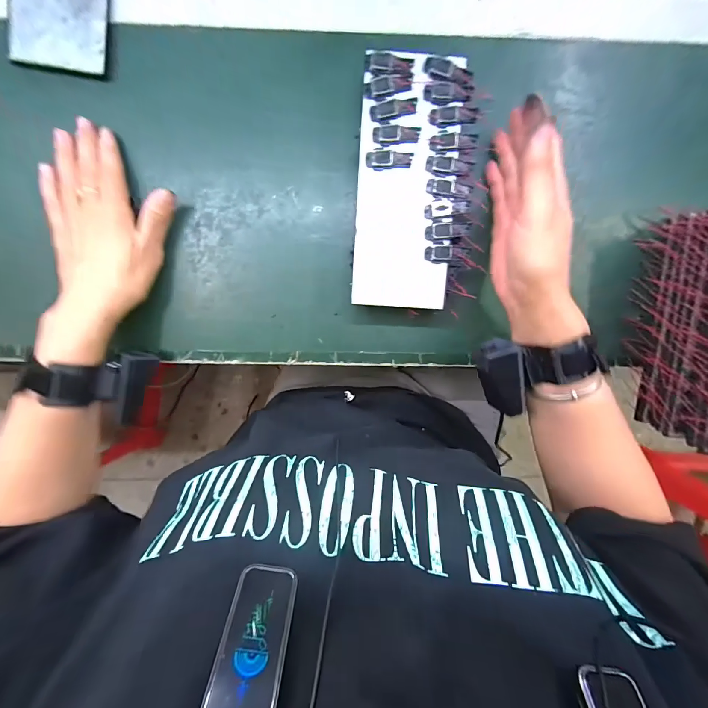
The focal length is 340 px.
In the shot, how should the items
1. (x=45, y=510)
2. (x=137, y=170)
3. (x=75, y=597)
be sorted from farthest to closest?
(x=137, y=170)
(x=45, y=510)
(x=75, y=597)

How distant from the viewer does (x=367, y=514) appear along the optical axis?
0.214m

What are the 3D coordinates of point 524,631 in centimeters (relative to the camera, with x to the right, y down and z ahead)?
(8.1, 13.2, 16.2)

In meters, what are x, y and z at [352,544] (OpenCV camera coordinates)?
(-0.001, 0.110, 0.196)

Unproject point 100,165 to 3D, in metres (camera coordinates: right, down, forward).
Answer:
(-0.222, -0.166, 0.299)

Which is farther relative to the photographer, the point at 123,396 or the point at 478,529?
the point at 123,396

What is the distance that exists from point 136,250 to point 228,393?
812 mm

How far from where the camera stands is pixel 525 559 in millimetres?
193

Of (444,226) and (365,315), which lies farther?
(365,315)

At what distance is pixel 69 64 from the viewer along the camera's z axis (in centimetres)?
29.1

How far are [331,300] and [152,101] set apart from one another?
0.243 meters

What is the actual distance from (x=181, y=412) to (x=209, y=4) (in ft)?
3.186

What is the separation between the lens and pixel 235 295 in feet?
1.092

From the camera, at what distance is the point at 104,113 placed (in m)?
0.306

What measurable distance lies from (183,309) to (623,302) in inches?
17.05

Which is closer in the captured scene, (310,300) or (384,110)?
(384,110)

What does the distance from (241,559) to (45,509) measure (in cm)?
21.6

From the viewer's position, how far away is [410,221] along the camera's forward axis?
29.0cm

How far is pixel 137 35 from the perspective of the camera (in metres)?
0.298

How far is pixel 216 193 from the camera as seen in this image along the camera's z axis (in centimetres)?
32.1

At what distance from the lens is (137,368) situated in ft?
1.017

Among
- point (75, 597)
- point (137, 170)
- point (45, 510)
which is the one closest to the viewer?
point (75, 597)

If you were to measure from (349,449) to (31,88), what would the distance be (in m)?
0.416
